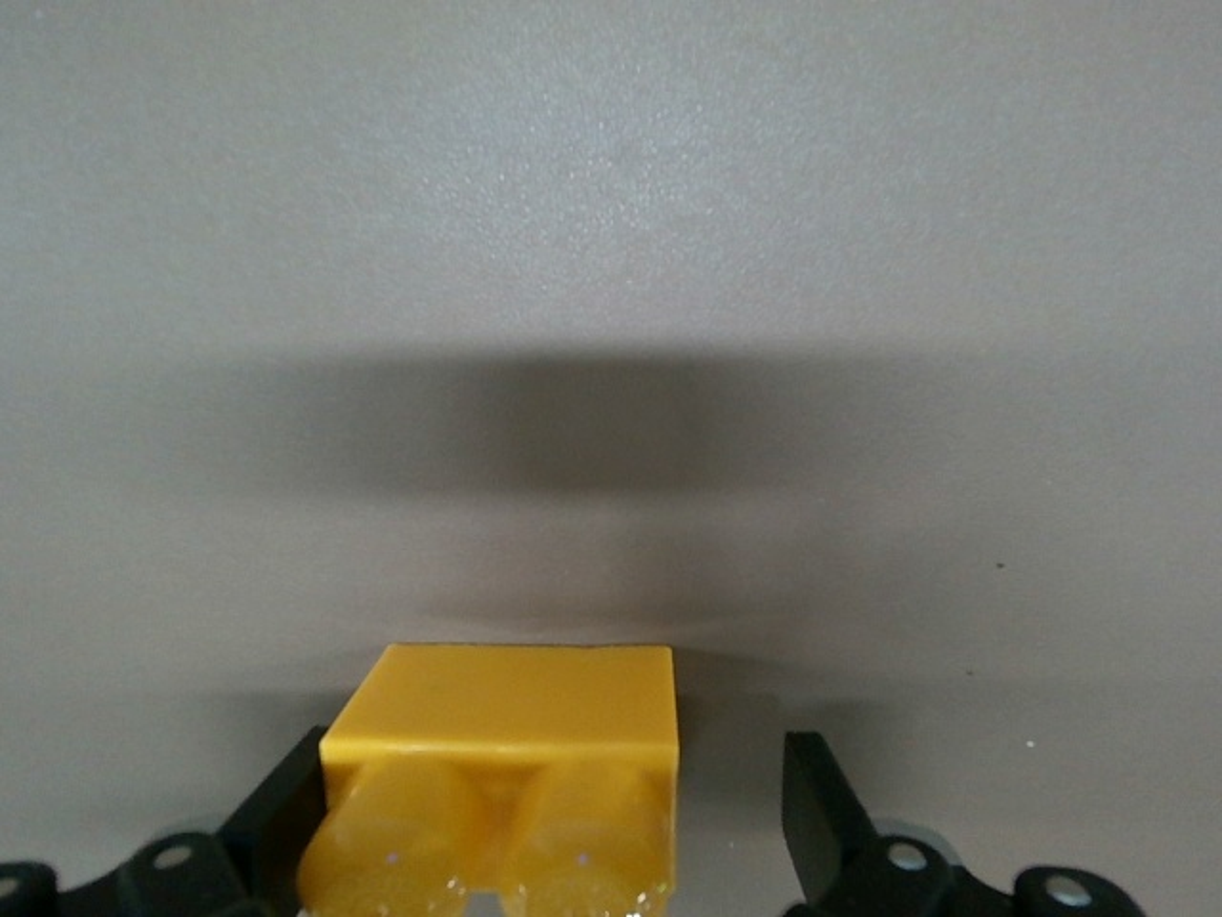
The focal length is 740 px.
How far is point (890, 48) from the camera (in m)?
0.135
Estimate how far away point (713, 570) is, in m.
0.158
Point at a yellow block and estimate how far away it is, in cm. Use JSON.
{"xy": [510, 772], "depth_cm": 12.9}
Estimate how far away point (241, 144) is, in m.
0.139
